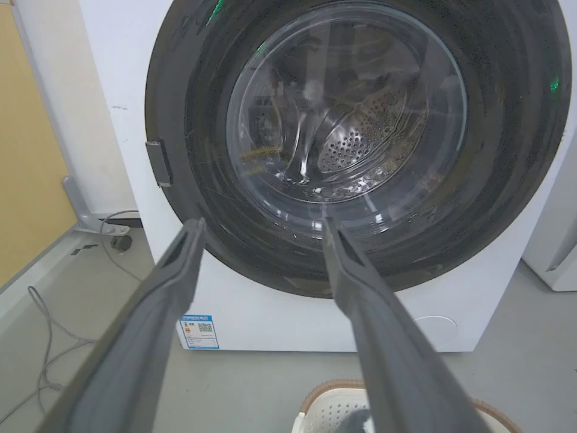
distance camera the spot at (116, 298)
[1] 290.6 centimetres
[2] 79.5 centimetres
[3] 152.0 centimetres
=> 2
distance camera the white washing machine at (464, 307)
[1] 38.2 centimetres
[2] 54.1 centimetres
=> 2
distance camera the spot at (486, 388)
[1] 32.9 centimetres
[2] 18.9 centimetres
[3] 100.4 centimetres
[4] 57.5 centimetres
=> 4
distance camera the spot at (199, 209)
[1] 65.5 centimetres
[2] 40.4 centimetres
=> 2
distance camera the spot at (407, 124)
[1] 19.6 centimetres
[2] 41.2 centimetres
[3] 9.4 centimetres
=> 2
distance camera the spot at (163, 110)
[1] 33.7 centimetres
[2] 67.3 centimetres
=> 1
